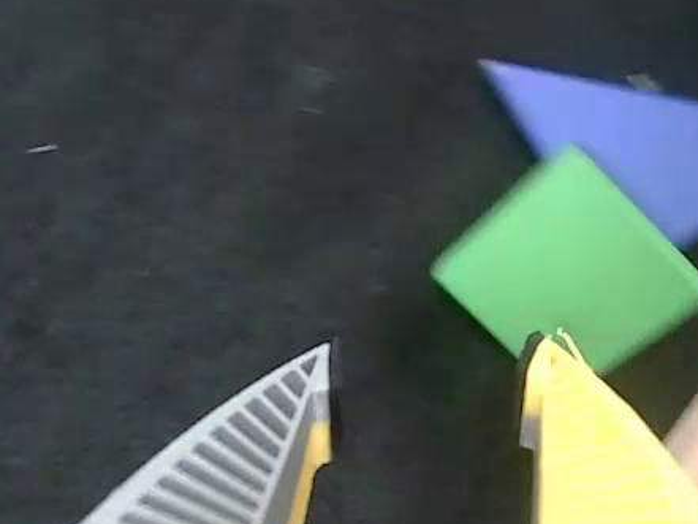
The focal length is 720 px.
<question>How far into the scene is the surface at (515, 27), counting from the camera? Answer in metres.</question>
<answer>0.134</answer>
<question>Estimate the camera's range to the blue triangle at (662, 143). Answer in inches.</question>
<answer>5.0</answer>
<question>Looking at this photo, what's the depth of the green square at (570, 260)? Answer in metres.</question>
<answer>0.131</answer>
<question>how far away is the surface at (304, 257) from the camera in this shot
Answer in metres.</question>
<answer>0.142</answer>
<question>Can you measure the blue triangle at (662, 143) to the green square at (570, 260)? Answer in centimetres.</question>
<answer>2.6</answer>
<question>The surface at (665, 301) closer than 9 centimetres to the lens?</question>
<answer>No.</answer>
